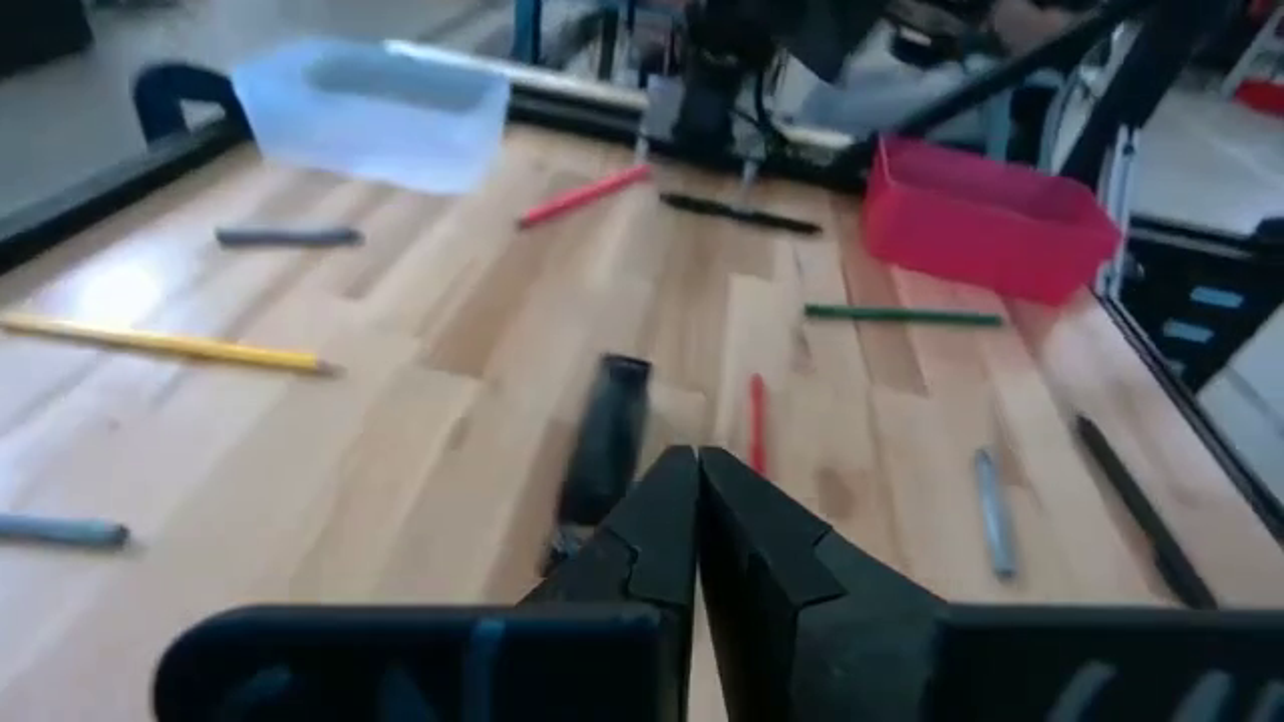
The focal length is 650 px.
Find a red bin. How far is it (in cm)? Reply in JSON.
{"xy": [978, 221], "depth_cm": 50.6}
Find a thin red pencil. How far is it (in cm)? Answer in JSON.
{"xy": [572, 199], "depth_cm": 53.9}
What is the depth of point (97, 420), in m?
0.298
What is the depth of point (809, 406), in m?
0.387
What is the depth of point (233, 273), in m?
0.400
